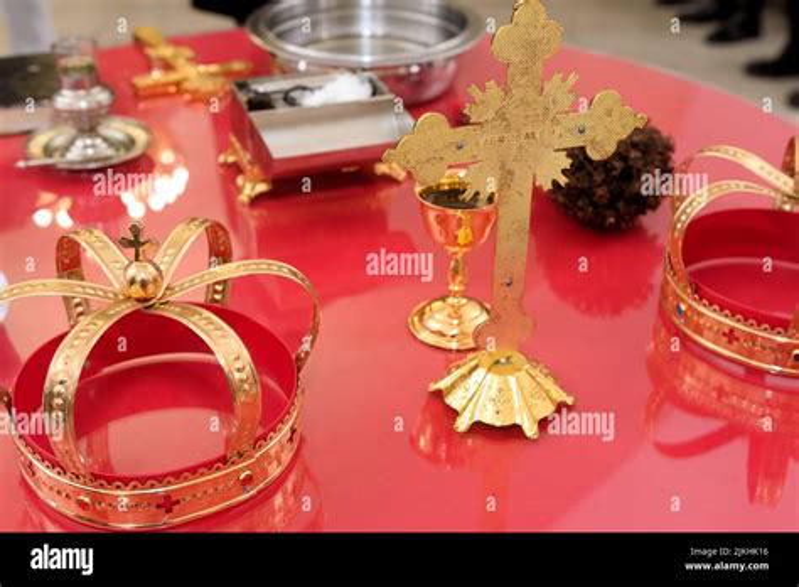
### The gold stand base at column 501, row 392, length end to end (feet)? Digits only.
0.4

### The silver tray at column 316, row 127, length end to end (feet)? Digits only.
0.5

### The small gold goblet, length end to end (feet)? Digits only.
0.5

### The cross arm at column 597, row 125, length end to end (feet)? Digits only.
0.2

